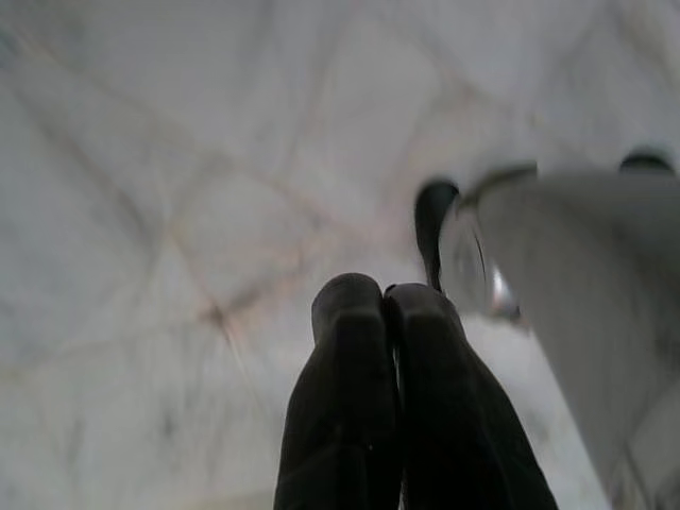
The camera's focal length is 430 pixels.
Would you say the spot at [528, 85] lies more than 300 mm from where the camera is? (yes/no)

Yes

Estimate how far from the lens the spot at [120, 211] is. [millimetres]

Approximately 631 mm

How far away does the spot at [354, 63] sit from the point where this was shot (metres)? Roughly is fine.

Approximately 0.58 m

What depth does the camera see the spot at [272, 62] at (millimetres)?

Approximately 584 mm

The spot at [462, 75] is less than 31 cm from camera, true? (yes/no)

No

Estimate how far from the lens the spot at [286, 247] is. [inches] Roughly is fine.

Approximately 25 in

